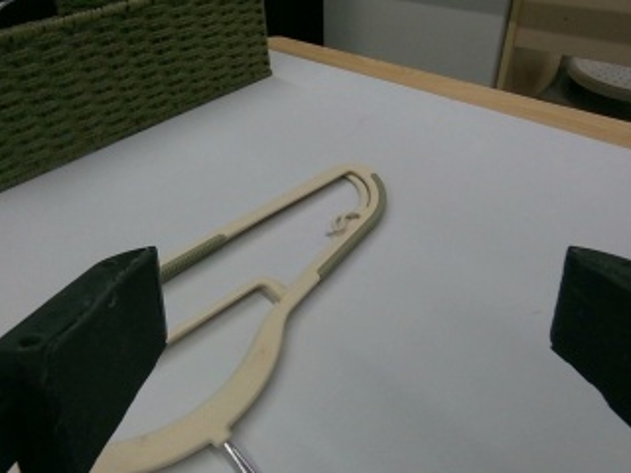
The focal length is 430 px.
**Question:** What's the distance between point (146, 69) and point (355, 235) (cm)?
**Answer:** 29.1 centimeters.

**Question:** What's the distance between point (610, 263) and point (184, 180) (cm)?
**Answer:** 35.0 centimeters.

**Question:** What's the distance between point (196, 280) and point (385, 310) (cm)?
**Answer:** 12.6 centimeters.

**Question:** Point (184, 180) and point (369, 434): which one is nearer to the camera?
**Answer:** Point (369, 434).

**Question:** How far does the camera sit from point (196, 280) (cm)?
**Answer:** 28.7 centimeters.

**Question:** Say the depth of point (610, 263). Use cm.
**Answer:** 7.9 centimeters.

